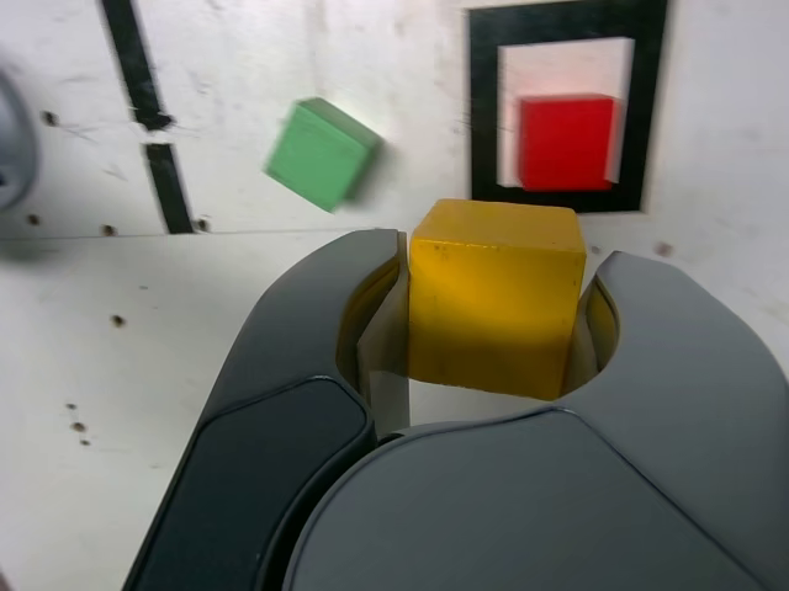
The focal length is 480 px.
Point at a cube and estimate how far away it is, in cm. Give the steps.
Location: (496, 296)
Opposite edges: (410, 285), (577, 306)
Size in the image = sqrt((577 - 410)^2 + (306 - 285)^2) = 168 px
Physical size: about 3.5 cm
Depth = focal length * physical size / size in the image = 480 * 3.5 / 168 = 10.0 cm
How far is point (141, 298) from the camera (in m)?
0.32
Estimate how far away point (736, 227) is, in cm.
26.3
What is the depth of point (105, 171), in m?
0.29
